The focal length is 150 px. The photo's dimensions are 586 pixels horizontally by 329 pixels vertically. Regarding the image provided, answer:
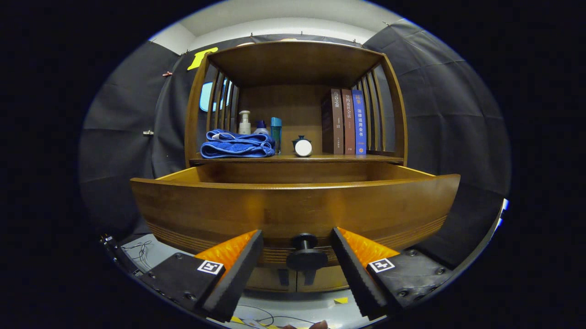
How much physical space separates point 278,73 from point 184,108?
33.38 inches

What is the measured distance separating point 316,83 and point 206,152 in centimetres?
56.3

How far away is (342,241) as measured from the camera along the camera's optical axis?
11.3 centimetres

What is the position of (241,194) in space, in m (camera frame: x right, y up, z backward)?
(-0.052, -0.026, -0.133)

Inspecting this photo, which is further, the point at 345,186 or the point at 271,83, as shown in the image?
the point at 271,83

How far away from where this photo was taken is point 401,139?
29.9 centimetres

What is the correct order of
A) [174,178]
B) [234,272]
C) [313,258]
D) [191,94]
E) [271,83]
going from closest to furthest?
[234,272] < [313,258] < [174,178] < [191,94] < [271,83]

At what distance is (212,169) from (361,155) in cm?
41.6

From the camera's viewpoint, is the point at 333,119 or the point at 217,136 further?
the point at 333,119

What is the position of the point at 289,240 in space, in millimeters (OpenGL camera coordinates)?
(-7, -85, -143)

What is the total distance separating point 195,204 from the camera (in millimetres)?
134

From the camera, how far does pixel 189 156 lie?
0.291 meters

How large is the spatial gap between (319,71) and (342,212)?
56.2 cm

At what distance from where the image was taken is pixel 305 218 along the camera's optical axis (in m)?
0.140

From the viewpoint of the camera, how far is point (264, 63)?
37.1cm

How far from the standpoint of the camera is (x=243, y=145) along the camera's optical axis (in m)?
0.318

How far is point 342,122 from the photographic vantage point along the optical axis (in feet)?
1.500

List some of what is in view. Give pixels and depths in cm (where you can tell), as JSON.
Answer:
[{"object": "folded blue towel", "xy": [237, 145], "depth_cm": 31.5}, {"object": "wooden cabinet", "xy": [293, 64], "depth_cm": 38.8}, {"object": "blue bottle", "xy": [276, 130], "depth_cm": 48.7}, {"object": "white pump bottle", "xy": [244, 123], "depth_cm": 48.6}, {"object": "small dark pot", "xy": [301, 138]}]
